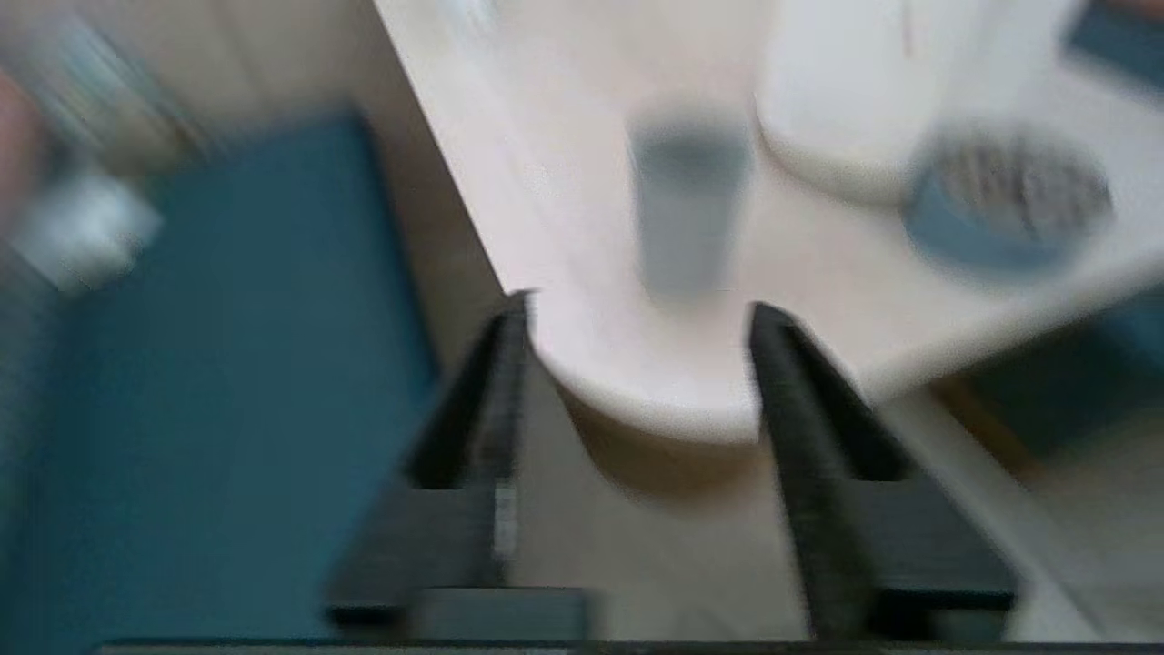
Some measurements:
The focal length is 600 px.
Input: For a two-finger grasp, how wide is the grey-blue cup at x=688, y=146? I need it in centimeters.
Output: 6.2 cm
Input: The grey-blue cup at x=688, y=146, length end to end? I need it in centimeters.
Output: 12.0 cm
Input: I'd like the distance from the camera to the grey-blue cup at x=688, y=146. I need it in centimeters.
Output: 39.3 cm
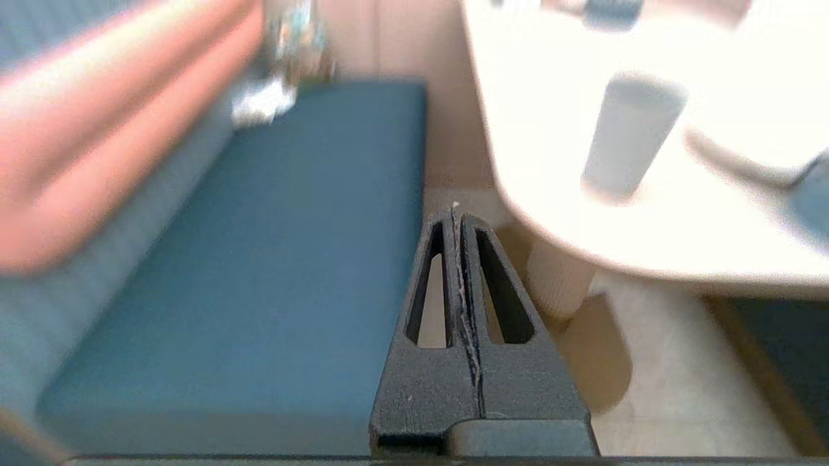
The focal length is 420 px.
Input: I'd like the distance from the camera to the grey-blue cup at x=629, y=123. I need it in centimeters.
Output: 39.4 cm
